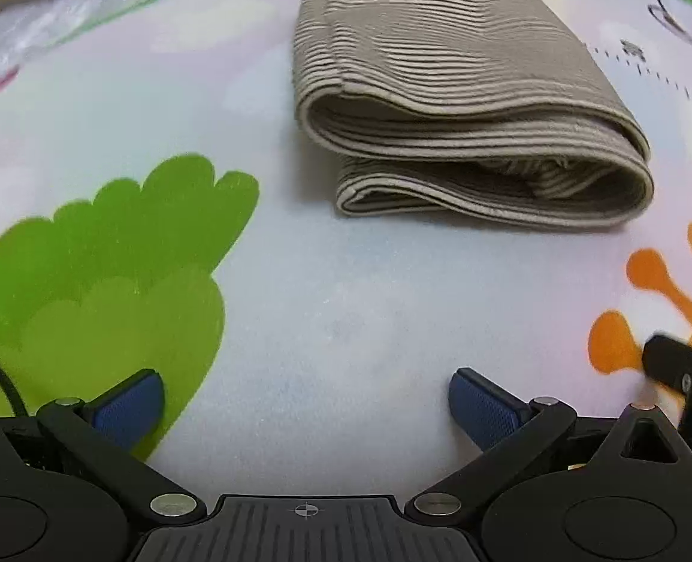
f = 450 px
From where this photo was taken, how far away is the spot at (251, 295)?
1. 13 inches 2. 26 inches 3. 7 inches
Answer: 3. 7 inches
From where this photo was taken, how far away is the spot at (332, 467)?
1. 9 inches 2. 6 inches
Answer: 2. 6 inches
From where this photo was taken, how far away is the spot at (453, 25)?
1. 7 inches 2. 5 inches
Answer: 1. 7 inches
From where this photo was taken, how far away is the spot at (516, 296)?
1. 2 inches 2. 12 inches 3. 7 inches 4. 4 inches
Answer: 3. 7 inches
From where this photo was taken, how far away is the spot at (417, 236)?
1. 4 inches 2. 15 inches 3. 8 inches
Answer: 3. 8 inches
